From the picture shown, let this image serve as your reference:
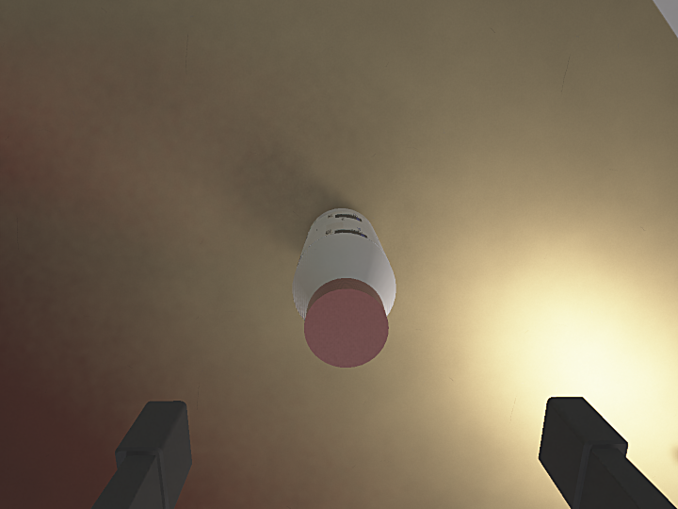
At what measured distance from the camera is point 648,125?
0.917ft

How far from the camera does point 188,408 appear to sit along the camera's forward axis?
0.325m

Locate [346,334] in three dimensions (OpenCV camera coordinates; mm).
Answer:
(2, 28, 156)

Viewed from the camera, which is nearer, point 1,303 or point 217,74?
point 217,74

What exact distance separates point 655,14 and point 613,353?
8.73 inches

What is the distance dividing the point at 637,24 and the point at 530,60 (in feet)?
0.217

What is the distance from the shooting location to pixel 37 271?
30.0 cm

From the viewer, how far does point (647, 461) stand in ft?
1.109

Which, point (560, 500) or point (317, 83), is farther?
point (560, 500)

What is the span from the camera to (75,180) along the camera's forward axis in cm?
28.5

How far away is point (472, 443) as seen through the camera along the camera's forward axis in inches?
13.13

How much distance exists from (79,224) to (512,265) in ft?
0.962

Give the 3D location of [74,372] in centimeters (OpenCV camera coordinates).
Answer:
(-19.1, 8.6, 31.8)

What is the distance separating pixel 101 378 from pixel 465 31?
1.116ft

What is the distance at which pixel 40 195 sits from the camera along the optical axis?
28.8cm

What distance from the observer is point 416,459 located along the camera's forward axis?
13.25 inches

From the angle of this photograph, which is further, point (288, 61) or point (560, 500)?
point (560, 500)
